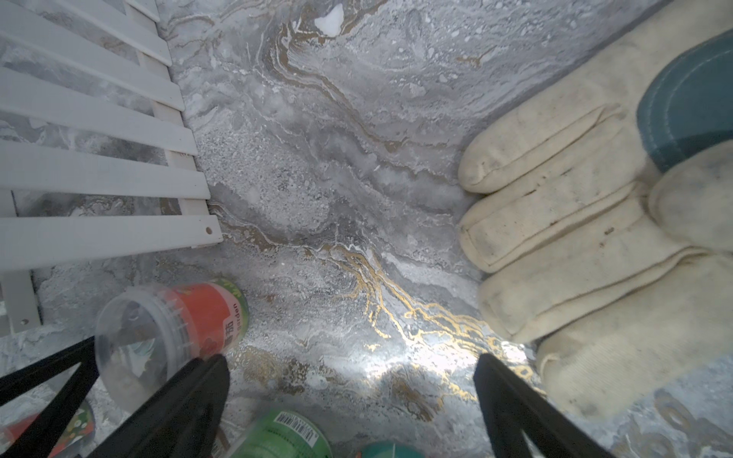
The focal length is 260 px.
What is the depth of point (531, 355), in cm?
14.6
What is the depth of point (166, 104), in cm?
20.4
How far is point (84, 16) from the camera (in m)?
0.162
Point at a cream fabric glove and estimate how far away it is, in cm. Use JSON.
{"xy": [617, 253], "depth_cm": 12.2}
